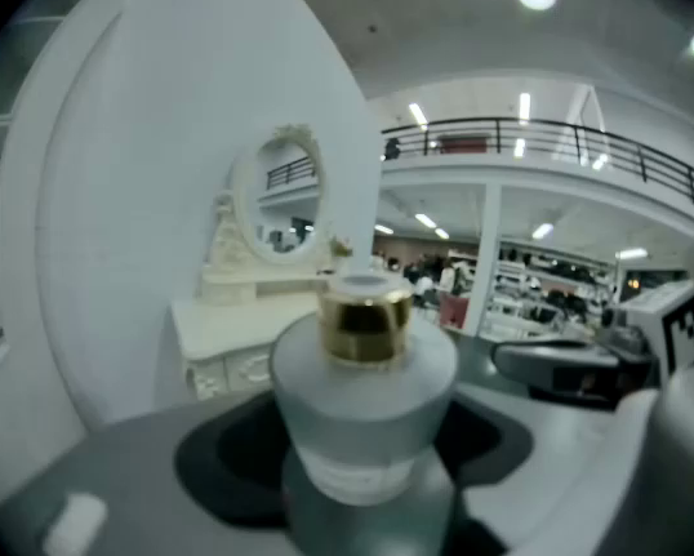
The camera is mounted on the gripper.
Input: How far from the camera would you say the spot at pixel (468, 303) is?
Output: Roughly 8.6 feet from the viewpoint.
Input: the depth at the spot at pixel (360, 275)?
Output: Looks like 0.3 feet.
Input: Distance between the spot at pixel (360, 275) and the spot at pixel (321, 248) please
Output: Roughly 3.4 feet in a straight line.
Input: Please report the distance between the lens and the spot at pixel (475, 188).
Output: About 8.9 feet.
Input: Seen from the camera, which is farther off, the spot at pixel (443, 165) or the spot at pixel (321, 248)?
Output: That's the spot at pixel (443, 165).
